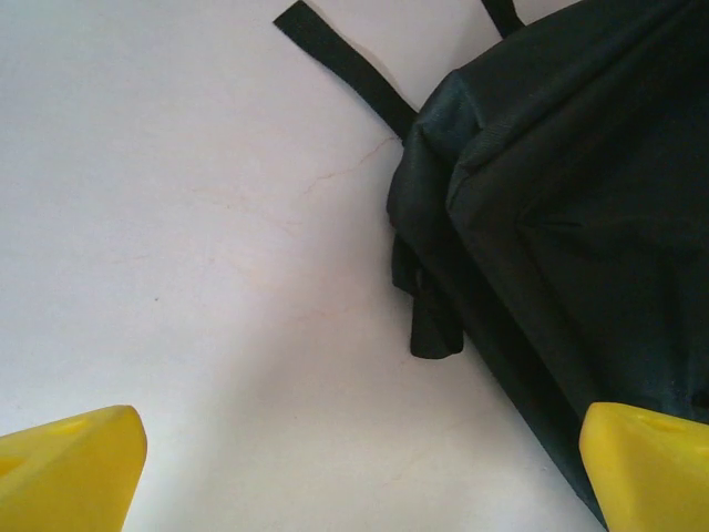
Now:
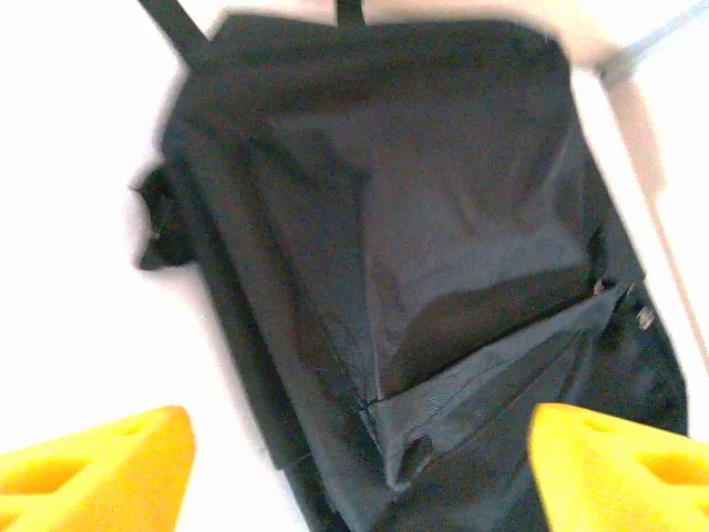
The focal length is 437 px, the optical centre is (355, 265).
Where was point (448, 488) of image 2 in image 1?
out of view
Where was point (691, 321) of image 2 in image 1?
out of view
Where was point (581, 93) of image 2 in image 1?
out of view
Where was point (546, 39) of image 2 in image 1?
out of view
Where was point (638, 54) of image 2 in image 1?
out of view
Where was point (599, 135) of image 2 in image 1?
out of view
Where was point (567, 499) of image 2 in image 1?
on the gripper
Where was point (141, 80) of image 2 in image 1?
out of view
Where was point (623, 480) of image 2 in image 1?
on the gripper
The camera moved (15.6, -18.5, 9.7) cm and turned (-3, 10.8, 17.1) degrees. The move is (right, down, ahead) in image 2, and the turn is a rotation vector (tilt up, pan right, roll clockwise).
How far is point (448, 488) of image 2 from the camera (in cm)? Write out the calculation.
Match in image 1: out of view, so can't triangulate
Estimated depth ≈ 22.6 cm
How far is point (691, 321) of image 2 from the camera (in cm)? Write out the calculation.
Match in image 1: out of view, so can't triangulate
Estimated depth ≈ 51.4 cm
